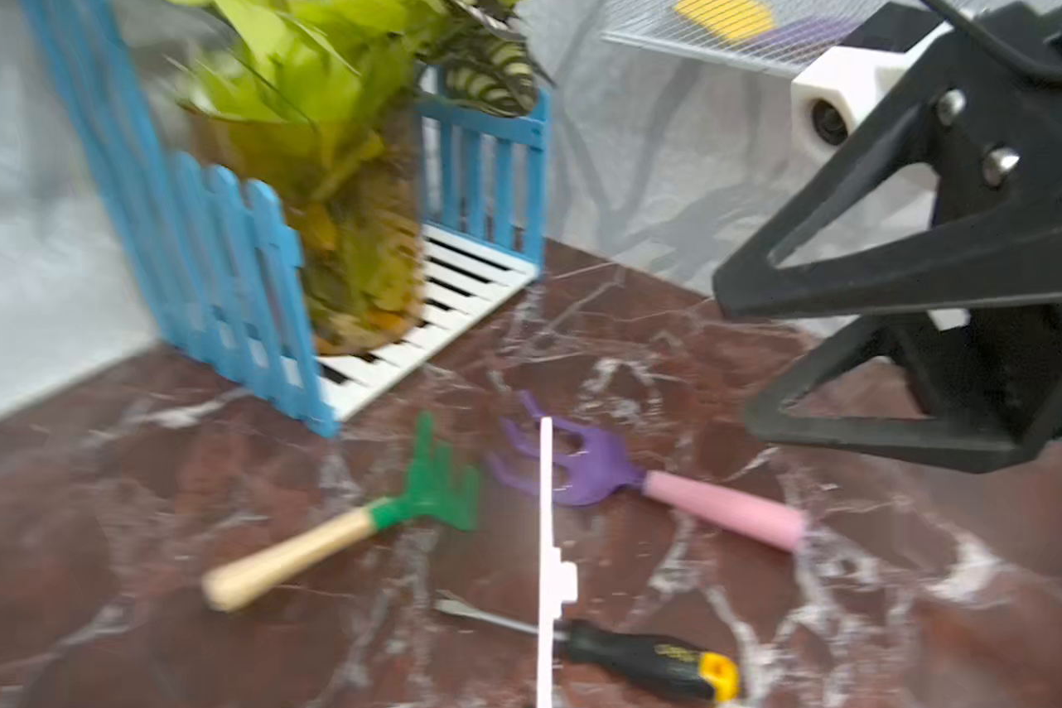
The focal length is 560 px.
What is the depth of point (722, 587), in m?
0.343
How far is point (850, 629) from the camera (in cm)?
32.8
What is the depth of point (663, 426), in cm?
44.6
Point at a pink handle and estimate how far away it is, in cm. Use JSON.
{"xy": [753, 517], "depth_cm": 35.8}
